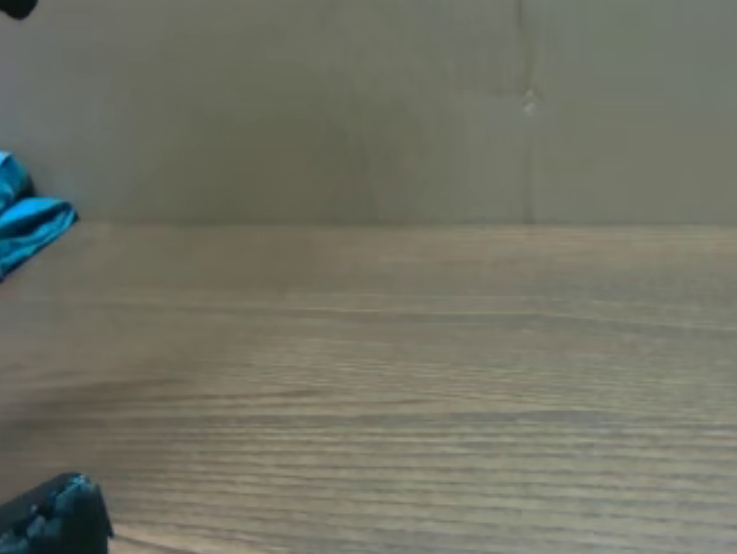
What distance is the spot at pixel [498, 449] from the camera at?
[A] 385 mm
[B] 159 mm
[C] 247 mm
[A]
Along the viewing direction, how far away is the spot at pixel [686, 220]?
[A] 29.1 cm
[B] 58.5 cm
[B]
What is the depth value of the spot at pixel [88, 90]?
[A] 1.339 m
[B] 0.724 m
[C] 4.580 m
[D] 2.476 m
[B]
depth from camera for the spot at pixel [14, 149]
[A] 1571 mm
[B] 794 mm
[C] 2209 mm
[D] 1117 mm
[B]
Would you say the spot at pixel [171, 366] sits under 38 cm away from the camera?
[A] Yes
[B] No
[B]
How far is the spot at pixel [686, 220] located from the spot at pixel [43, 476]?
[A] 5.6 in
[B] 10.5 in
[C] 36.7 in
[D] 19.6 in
[D]
